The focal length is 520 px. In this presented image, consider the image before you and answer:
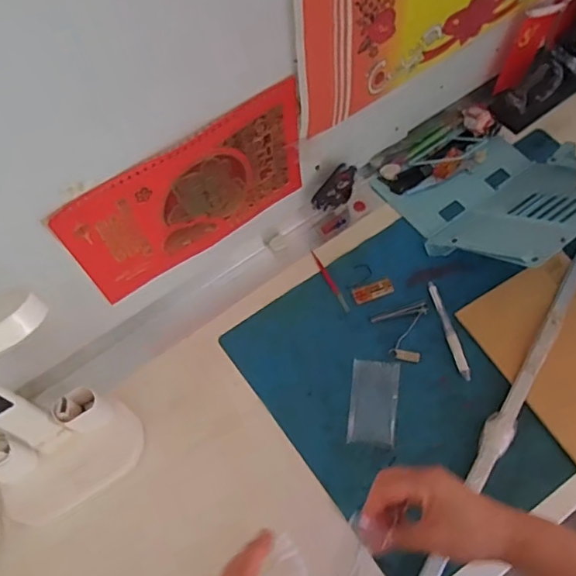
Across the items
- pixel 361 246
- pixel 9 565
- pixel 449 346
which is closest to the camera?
pixel 9 565

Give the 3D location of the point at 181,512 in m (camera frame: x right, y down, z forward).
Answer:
(-0.123, 0.258, 0.563)

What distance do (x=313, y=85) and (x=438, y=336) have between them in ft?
1.032

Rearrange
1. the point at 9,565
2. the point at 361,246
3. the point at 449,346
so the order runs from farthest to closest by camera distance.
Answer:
1. the point at 361,246
2. the point at 449,346
3. the point at 9,565

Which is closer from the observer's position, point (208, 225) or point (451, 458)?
point (451, 458)

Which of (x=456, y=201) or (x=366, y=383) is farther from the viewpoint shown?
(x=456, y=201)

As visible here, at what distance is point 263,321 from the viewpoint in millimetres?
674

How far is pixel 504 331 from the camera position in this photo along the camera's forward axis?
62.5 centimetres

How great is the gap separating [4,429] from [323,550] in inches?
14.10

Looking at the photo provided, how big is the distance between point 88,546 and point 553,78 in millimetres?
869

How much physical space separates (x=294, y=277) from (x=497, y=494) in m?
0.371

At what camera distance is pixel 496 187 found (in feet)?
2.411

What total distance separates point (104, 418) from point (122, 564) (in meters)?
0.164

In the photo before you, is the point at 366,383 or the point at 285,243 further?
the point at 285,243

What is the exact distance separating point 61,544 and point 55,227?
332 millimetres

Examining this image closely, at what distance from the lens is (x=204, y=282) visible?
2.288ft

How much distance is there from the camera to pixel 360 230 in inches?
28.57

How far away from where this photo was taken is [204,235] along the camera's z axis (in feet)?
2.054

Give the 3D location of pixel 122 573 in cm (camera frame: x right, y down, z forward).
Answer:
(-18.1, 31.2, 52.8)

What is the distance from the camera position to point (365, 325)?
2.144 ft

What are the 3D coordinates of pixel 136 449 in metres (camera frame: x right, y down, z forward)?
(-0.177, 0.191, 0.588)

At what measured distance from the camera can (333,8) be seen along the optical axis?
522mm

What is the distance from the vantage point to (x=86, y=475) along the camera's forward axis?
568mm
